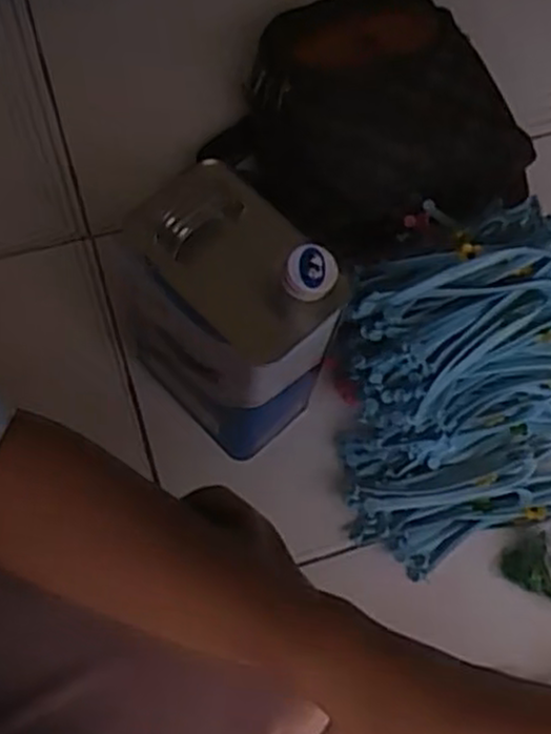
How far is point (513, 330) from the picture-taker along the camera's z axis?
2.247 feet

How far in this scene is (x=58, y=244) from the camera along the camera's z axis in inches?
32.95

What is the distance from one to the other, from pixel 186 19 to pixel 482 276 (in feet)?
1.562

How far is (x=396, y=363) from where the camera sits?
0.704 m

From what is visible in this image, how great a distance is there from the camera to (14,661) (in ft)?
1.242

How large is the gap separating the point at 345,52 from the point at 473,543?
0.499 metres

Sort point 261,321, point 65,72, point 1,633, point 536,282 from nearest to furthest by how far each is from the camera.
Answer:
1. point 1,633
2. point 261,321
3. point 536,282
4. point 65,72

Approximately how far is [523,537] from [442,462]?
0.335ft

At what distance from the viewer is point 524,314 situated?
0.676 metres

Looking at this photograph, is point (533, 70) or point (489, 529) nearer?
point (489, 529)

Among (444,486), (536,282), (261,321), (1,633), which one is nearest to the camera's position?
(1,633)

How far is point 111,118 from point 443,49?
386mm

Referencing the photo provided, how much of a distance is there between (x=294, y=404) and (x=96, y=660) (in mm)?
450

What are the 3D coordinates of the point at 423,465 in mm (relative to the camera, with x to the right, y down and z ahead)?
(136, 90, 756)

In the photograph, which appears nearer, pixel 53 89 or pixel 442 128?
pixel 442 128

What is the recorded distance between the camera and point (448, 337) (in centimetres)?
69.3

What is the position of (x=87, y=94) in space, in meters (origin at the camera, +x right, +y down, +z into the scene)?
(-0.225, -0.328, 0.920)

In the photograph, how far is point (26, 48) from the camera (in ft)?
3.031

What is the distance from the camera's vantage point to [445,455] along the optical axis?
0.756 meters

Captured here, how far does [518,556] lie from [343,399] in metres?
0.214

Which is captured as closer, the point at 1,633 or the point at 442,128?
the point at 1,633

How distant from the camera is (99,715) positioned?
0.363 metres

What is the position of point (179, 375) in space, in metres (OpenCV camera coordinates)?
(-0.088, 0.008, 0.724)
